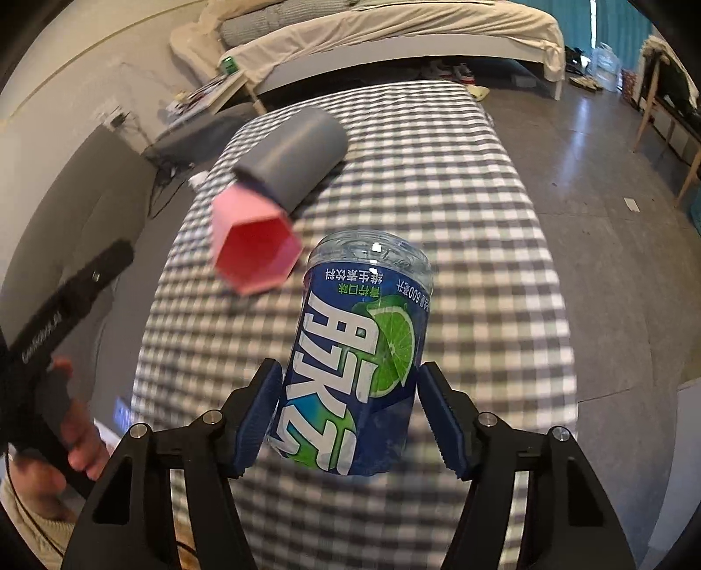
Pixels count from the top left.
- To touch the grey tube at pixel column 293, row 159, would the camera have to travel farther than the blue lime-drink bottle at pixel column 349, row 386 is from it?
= yes
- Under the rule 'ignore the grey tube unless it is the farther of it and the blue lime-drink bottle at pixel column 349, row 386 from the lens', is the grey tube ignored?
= no
